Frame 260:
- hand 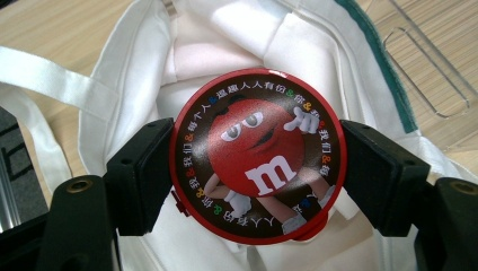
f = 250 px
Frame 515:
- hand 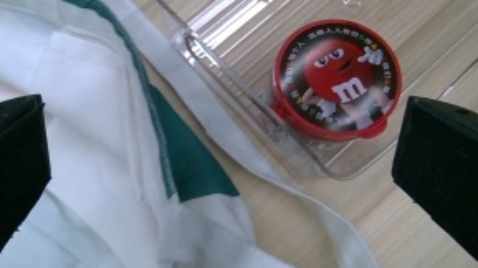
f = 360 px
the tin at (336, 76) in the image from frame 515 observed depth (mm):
193
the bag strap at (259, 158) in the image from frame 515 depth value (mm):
253
